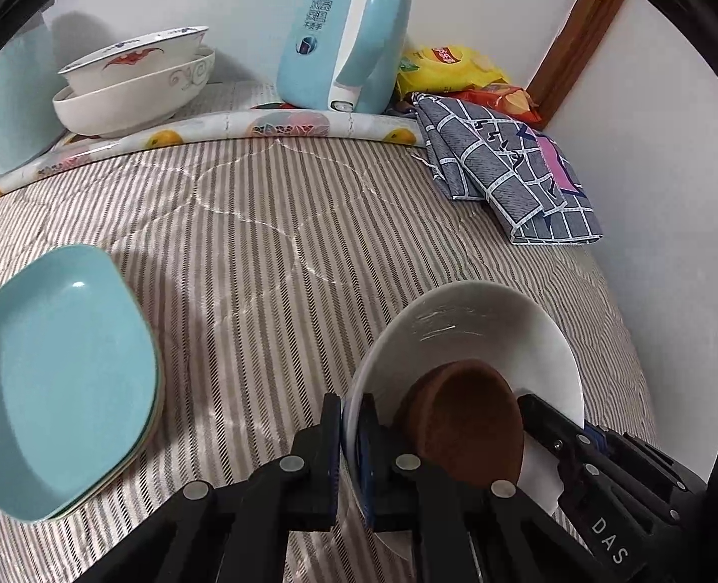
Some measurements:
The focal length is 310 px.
I want to know how far the surface at (174, 475) is from the camera. I need it in cm. No need to be exact. 11 cm.
From the camera's viewpoint, is the surface at (454, 117) closer in than the surface at (244, 296)? Reply YES or NO. NO.
Length of the straight line joining the surface at (454, 117) and the surface at (174, 475), in cm? No need to be exact. 37 cm.
How far would I have to move to get from the surface at (521, 340) to the surface at (406, 110) in a straight line, in cm? No need to be exact. 34 cm.
